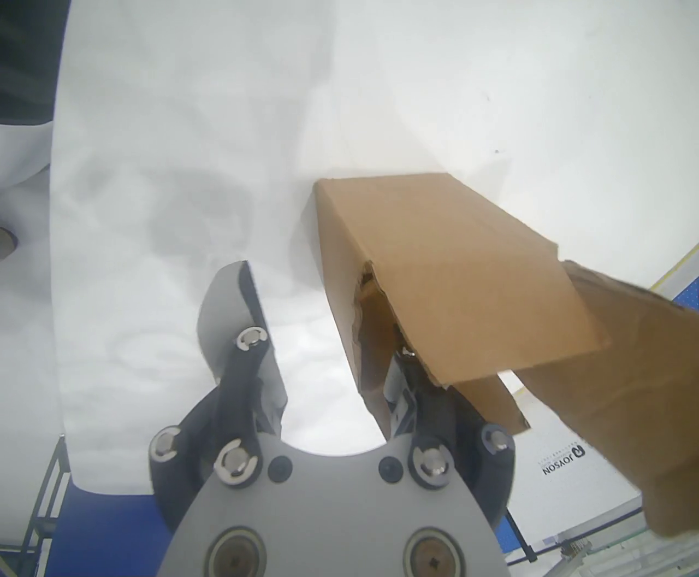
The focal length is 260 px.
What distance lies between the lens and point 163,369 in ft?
0.647

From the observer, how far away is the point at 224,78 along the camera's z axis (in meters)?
0.100

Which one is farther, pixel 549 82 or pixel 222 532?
pixel 549 82

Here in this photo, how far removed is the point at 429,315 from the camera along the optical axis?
76mm

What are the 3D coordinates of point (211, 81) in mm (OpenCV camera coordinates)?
(-52, -83, 100)

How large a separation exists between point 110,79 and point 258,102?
56 millimetres

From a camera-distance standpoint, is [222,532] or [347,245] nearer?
[222,532]

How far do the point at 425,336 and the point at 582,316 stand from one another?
5.7cm

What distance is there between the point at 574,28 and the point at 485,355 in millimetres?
176

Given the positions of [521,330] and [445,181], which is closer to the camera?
[521,330]

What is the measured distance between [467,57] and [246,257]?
0.496 ft

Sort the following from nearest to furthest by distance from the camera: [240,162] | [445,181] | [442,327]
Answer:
[442,327] → [240,162] → [445,181]

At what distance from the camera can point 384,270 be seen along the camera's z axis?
0.082m

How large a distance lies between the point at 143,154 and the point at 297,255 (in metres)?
0.089

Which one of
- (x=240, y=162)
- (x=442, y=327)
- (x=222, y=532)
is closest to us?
(x=222, y=532)

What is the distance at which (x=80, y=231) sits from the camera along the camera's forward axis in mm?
122

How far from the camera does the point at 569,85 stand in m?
0.132

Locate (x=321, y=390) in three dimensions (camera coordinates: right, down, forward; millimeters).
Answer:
(-19, 108, 276)

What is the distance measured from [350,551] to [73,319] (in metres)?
0.199

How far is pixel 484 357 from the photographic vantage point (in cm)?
7.1

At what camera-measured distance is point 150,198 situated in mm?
121

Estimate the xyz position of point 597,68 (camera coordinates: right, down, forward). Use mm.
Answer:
(146, -125, 128)

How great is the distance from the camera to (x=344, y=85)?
0.367 feet
